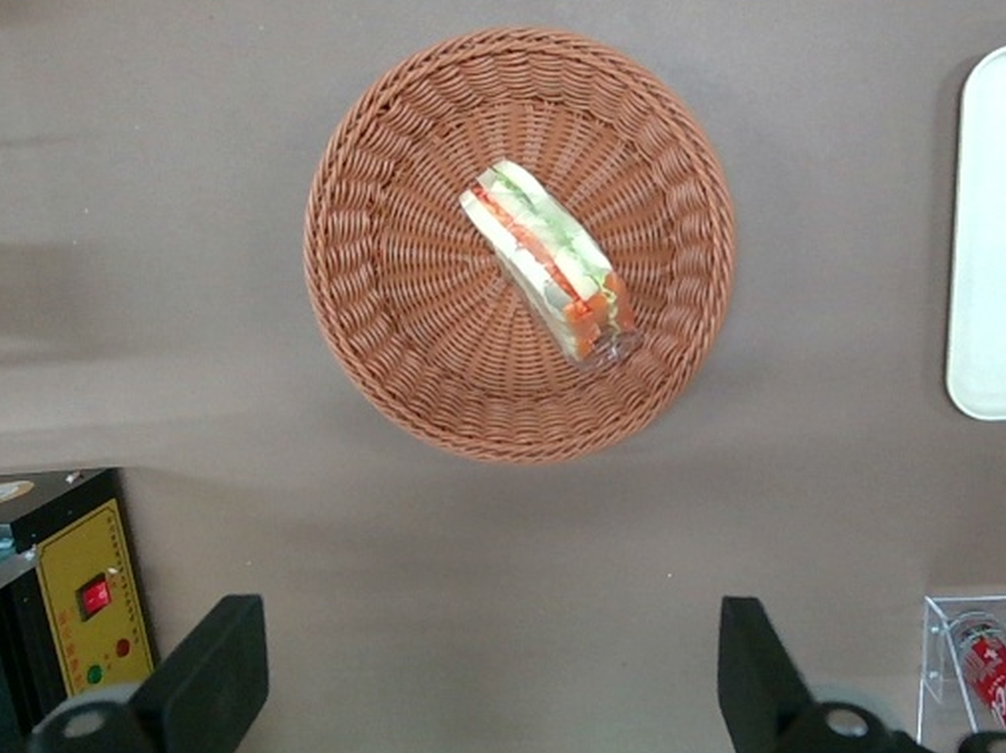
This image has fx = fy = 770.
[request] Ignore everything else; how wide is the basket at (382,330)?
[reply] about 29.2 cm
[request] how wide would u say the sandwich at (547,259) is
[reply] about 5.3 cm
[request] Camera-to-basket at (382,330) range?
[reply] about 57.5 cm
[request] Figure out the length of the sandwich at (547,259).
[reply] about 16.2 cm
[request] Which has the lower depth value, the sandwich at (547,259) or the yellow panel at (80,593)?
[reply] the sandwich
